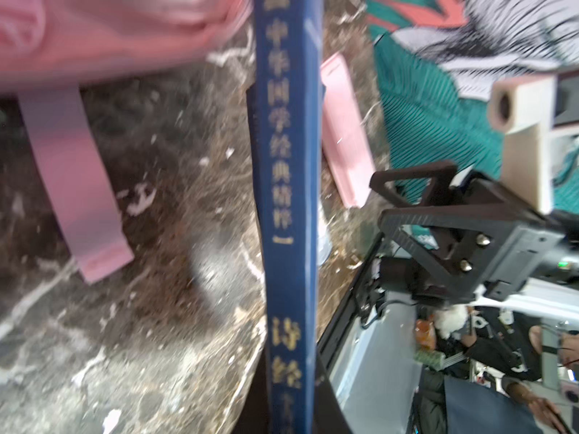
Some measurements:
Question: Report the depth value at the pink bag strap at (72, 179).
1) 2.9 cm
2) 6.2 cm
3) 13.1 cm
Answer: 3

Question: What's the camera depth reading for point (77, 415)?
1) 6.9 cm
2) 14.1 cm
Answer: 2

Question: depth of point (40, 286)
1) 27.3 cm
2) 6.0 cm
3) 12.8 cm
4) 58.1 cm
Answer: 3

